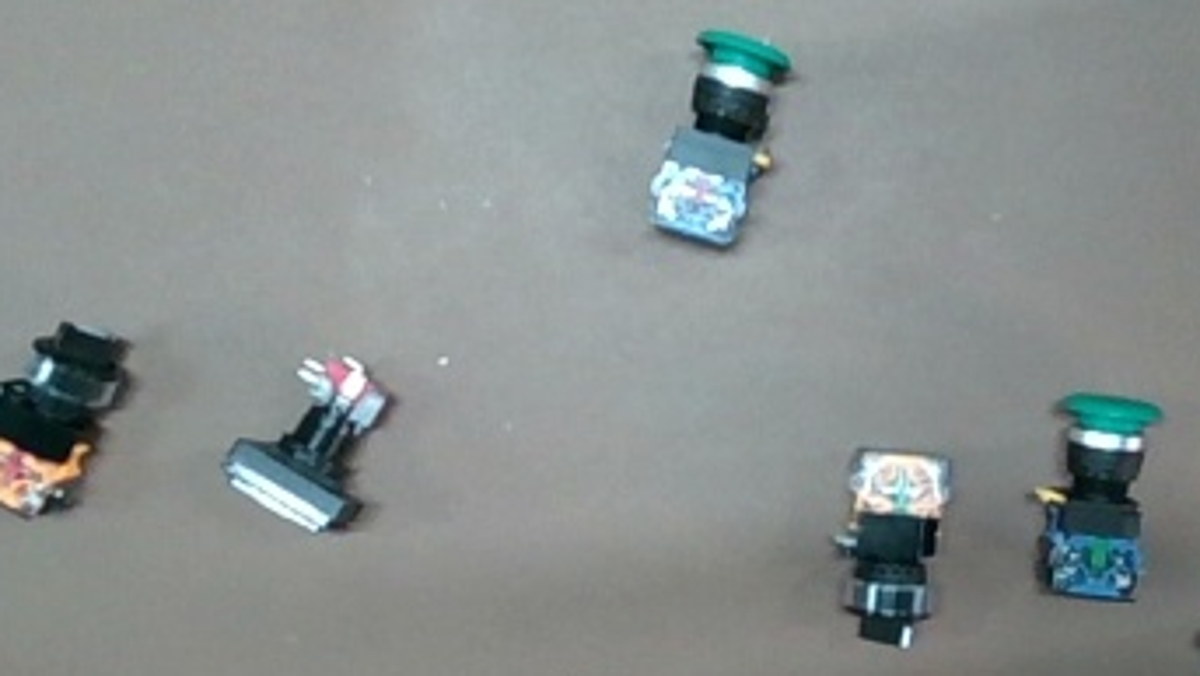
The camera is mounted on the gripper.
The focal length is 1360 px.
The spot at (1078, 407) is 0.8 in above the table.
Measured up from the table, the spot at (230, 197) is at 0.0 in.
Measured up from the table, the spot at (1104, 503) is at 0.9 in.
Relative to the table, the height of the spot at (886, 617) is 0.8 in.
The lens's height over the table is 21.6 in.
